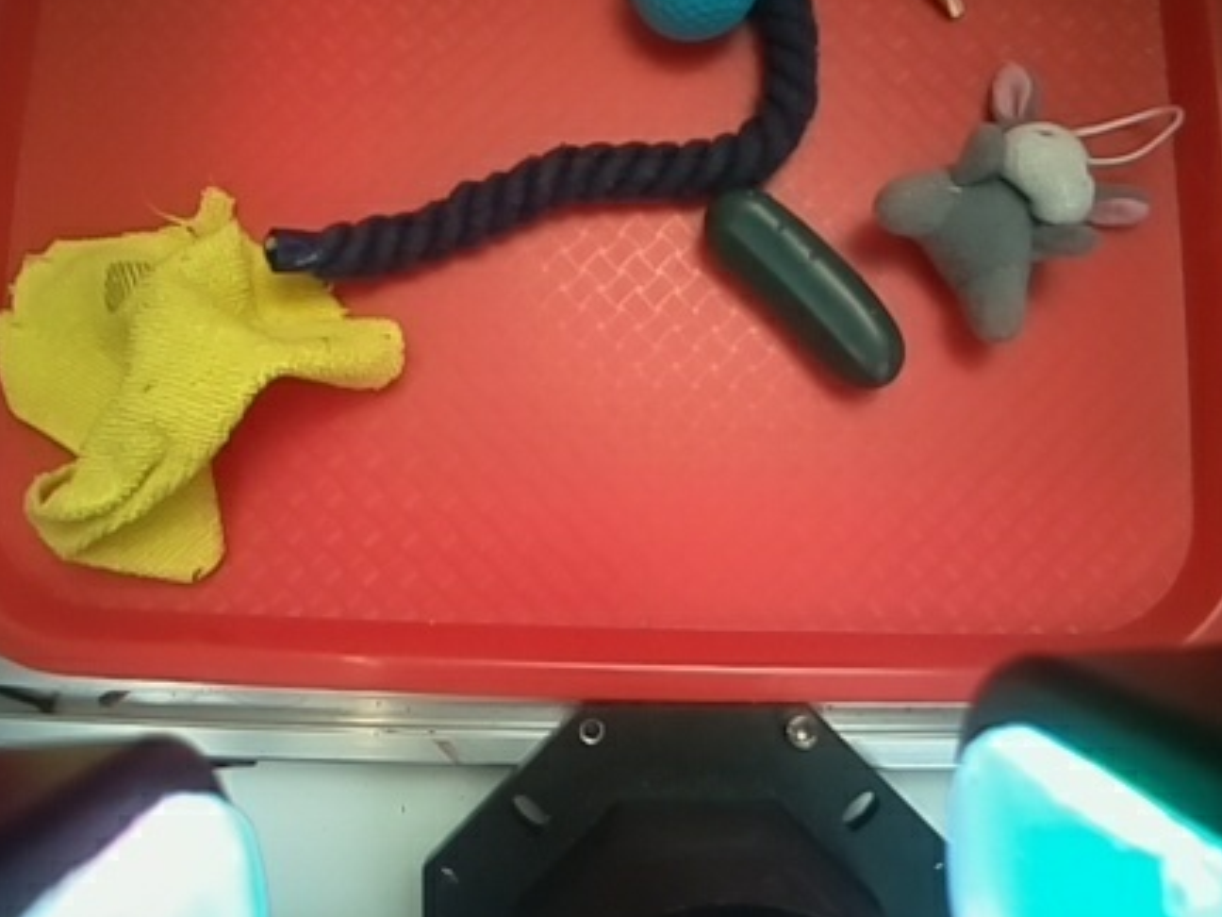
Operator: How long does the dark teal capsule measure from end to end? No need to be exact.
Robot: 72 mm.
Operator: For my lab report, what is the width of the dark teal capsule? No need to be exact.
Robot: 24 mm.
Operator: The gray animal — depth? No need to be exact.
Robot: 264 mm.
